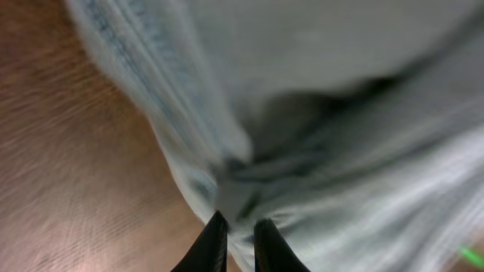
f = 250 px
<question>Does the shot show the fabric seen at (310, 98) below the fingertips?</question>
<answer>no</answer>
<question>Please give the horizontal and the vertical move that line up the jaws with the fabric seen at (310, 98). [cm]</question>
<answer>3.1cm to the right, then 3.9cm up</answer>
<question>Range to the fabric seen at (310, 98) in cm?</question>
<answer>11.1cm</answer>
